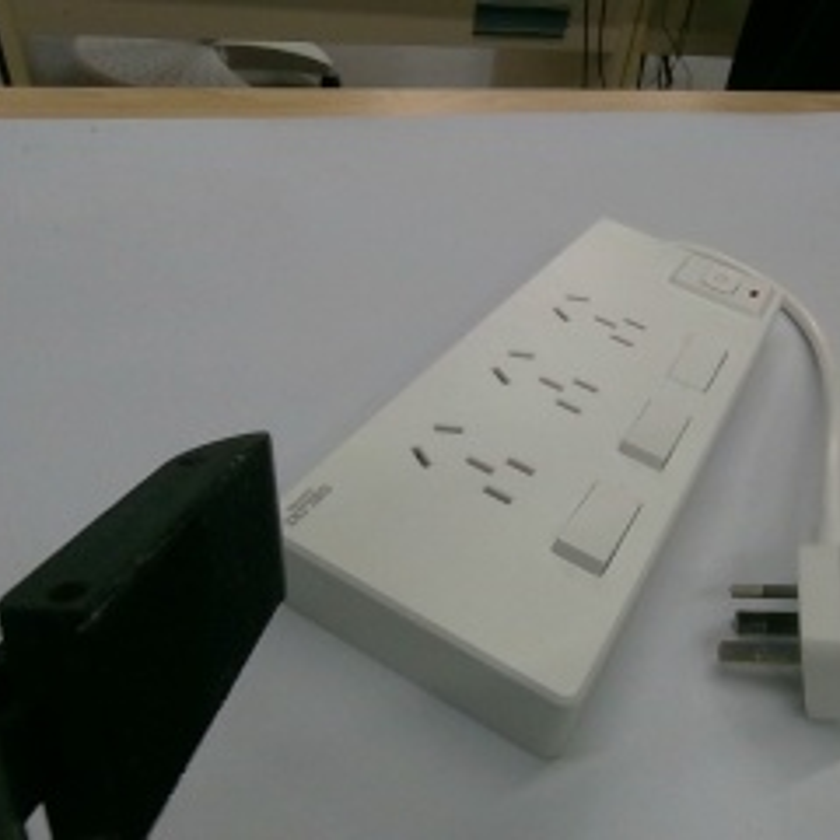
Operator: Judging by the image, how wide do you think the power strip is?
A) 84 millimeters B) 174 millimeters
Robot: A)
